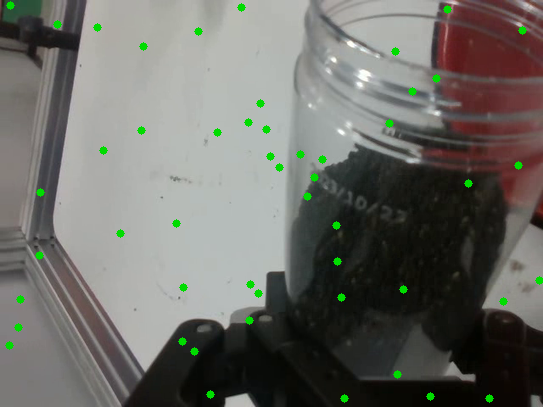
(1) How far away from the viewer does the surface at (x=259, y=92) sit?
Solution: 39.9 cm.
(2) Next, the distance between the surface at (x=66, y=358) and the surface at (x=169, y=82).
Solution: 51.6 cm.
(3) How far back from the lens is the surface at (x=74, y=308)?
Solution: 83.6 cm.
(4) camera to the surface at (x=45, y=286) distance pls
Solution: 88.6 cm.
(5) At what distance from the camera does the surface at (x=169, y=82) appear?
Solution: 49.6 cm.
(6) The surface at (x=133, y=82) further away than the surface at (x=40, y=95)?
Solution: No.
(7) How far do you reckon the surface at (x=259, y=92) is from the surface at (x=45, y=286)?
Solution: 65.7 cm.
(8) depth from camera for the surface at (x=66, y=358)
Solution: 79.8 cm.
